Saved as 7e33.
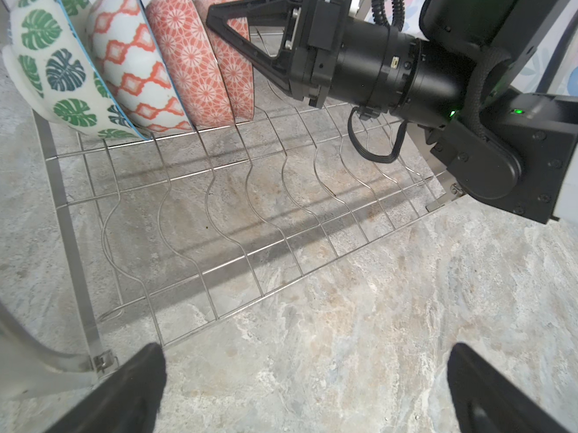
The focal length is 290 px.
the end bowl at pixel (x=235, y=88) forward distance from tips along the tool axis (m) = 0.199
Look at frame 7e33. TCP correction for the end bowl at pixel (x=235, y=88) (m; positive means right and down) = [-0.060, -0.047]
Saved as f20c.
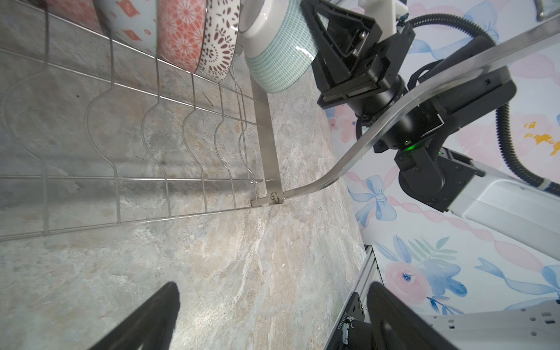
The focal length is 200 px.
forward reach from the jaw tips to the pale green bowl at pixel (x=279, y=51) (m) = 0.176
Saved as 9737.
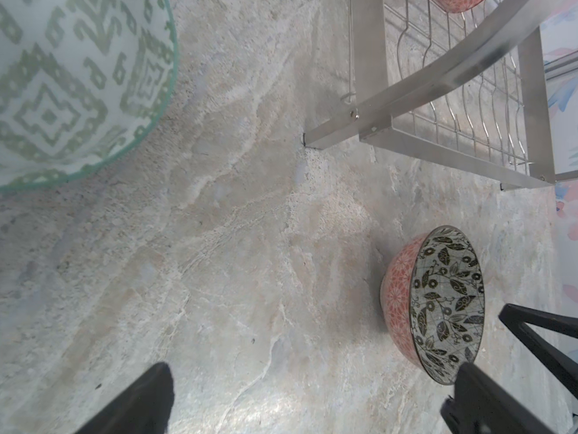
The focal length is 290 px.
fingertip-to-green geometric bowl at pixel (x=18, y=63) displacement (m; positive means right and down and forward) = [-0.131, -0.083, 0.084]
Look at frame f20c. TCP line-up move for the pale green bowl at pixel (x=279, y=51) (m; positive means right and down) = [0.007, -0.107]
